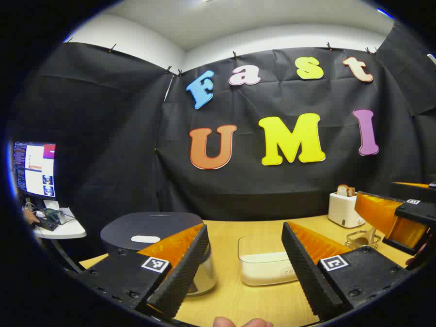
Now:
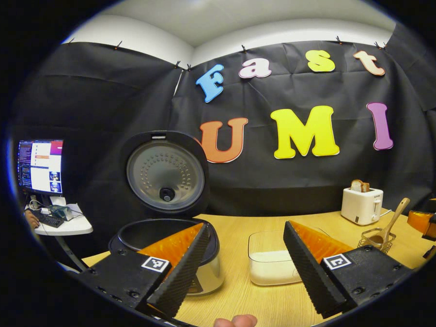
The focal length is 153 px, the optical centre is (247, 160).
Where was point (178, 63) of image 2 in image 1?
[169, 68]
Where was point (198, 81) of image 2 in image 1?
[188, 87]
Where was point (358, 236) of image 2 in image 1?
[344, 238]
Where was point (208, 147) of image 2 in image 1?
[197, 154]
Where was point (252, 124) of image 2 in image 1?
[241, 131]
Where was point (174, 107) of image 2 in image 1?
[164, 113]
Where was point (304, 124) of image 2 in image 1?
[292, 131]
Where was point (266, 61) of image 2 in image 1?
[256, 68]
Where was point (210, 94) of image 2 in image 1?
[199, 101]
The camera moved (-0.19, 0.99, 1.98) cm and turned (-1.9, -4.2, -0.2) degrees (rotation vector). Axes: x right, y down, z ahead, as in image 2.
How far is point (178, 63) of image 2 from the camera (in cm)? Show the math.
Match in image 1: (169, 68)
Lens distortion: too large to triangulate
Estimated depth ≈ 93.5 cm
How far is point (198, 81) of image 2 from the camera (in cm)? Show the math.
Match in image 1: (188, 87)
Lens distortion: too large to triangulate
Estimated depth ≈ 95.2 cm
